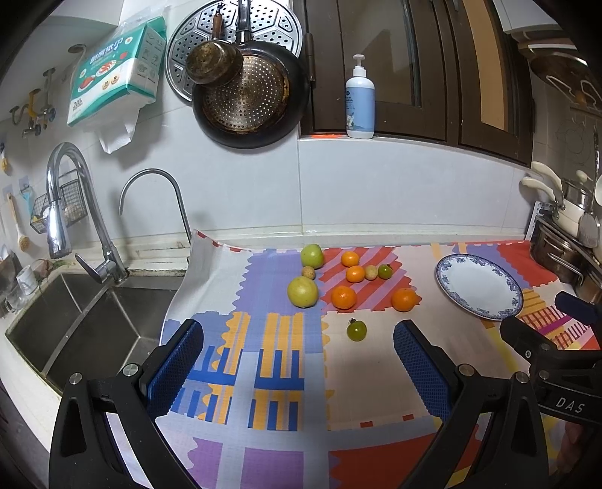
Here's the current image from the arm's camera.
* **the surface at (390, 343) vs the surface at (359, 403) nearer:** The surface at (359, 403)
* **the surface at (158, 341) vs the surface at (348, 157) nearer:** The surface at (158, 341)
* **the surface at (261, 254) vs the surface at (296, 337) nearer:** The surface at (296, 337)
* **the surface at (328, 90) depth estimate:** 40.0 centimeters
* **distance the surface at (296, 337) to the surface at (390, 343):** 13.4 centimeters
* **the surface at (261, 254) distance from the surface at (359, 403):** 36.4 centimeters
